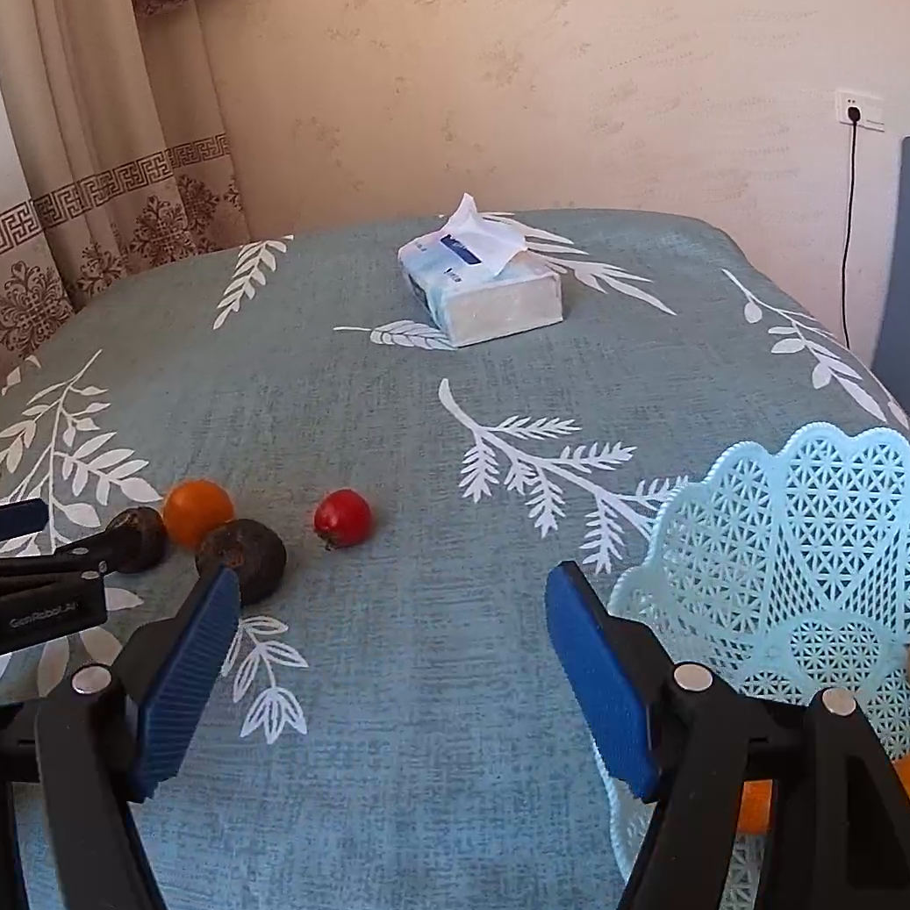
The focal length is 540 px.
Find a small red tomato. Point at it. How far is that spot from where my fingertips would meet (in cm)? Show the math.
Where the fingertips would meet: pixel (391, 583), depth ≈ 12.9 cm
Small red tomato: pixel (341, 518), depth ≈ 24.8 cm
Forward = object depth − fingertip depth = 24.8 − 12.9 = 11.9 cm
Right of the fingertips ≈ -2.2 cm
Down from the fingertips ≈ 0.2 cm
Total distance = √(forward² + right² + down²) = √(11.9² + (-2.2)² + 0.2²) = 12.1 cm
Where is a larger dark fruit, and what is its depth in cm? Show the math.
Position in the image: (244, 546)
Opposite edges: (208, 533), (279, 582)
Span in pixels = √((279 − 208)² + (582 − 533)²) = 86 px
Actual span ≈ 4.0 cm
Depth = focal length × actual span / span in pixels = 540 × 4.0 / 86 = 25.1 cm
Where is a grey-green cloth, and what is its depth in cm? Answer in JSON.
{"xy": [400, 827], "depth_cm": 14.5}
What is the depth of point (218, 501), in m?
0.26
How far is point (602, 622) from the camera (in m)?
0.09
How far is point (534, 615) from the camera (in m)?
0.21
